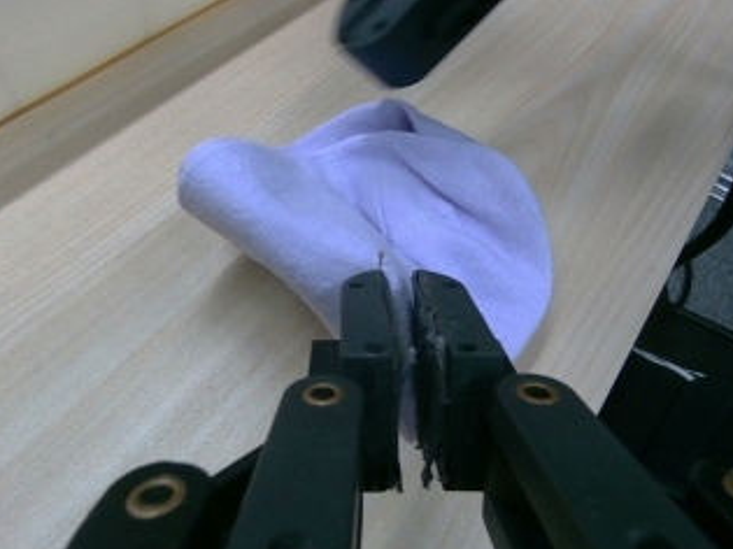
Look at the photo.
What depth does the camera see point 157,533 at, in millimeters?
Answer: Approx. 47 millimeters.
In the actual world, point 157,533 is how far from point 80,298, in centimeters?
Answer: Approx. 11.6 centimeters.
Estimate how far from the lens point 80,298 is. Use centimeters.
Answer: Approx. 14.3 centimeters.
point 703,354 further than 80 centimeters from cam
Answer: No.
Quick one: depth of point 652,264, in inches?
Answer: Approx. 6.8 inches.
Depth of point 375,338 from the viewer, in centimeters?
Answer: Approx. 7.3 centimeters.
